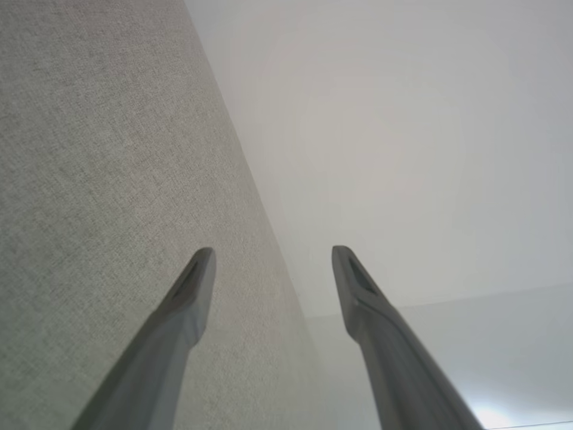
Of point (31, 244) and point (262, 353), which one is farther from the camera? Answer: Point (262, 353).
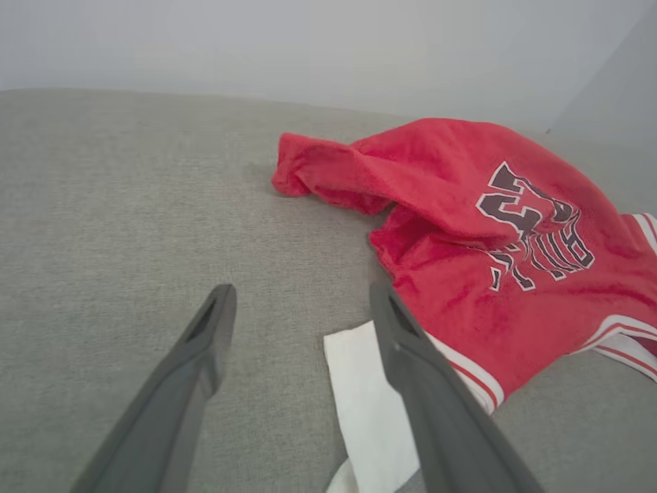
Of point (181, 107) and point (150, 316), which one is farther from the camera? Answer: Point (181, 107).
